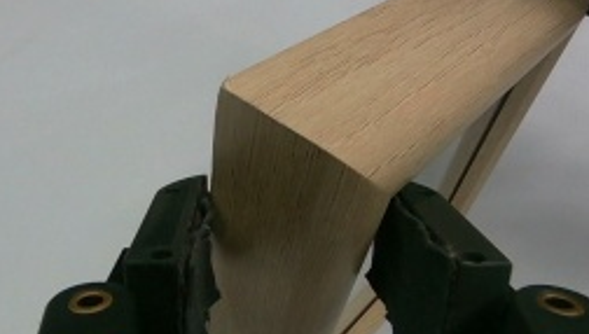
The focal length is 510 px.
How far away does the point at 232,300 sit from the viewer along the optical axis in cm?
10.7

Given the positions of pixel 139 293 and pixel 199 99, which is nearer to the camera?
pixel 139 293

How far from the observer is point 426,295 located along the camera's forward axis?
0.074 metres

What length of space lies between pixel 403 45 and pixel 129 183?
160 mm

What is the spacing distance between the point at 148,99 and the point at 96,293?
222 millimetres

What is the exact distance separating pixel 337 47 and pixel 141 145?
0.172m

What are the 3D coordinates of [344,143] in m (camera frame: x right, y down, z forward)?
(0.007, -0.003, 0.074)

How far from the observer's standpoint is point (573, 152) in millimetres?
300

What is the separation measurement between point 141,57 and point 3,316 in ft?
0.604

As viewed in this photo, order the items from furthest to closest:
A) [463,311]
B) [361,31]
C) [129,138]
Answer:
[129,138] → [361,31] → [463,311]

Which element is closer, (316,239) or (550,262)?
(316,239)

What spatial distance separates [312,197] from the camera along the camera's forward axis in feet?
0.253

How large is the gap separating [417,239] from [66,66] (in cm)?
26.8

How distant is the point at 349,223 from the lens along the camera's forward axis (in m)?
0.077

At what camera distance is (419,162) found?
82mm

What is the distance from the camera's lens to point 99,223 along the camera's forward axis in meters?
0.206

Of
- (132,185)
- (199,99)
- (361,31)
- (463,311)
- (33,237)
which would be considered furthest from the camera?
(199,99)

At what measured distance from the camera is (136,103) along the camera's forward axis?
0.271m

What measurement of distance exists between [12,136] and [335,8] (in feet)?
0.831

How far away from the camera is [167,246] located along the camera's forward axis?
0.240 ft

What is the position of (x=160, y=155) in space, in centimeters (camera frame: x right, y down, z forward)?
(-6.6, -0.6, 24.3)

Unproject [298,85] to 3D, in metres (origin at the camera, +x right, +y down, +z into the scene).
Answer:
(0.000, -0.013, 0.083)

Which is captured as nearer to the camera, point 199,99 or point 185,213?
point 185,213
